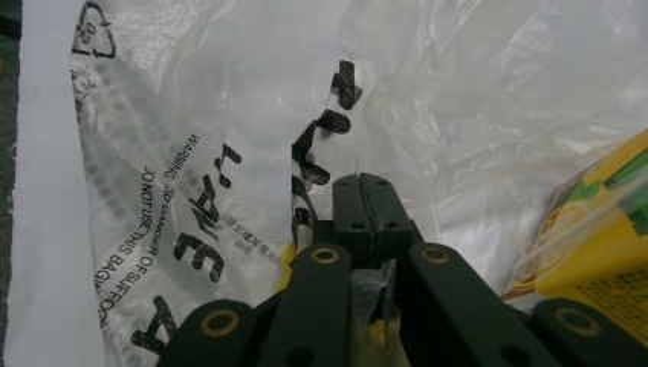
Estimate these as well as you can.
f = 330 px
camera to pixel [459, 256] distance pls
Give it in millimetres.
around 73 mm
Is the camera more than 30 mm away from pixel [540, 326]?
yes
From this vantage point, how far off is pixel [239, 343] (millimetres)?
around 52 mm
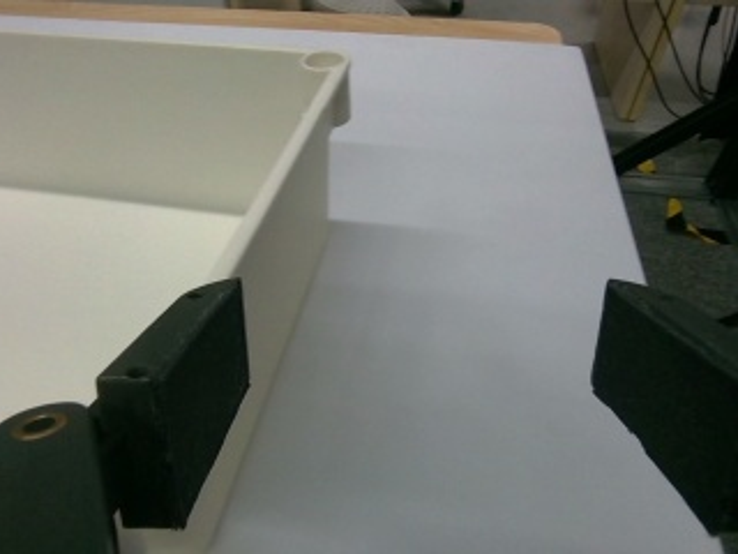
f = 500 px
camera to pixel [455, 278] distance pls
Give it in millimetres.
around 216 mm
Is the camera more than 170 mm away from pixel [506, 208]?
yes
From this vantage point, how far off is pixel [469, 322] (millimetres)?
around 200 mm
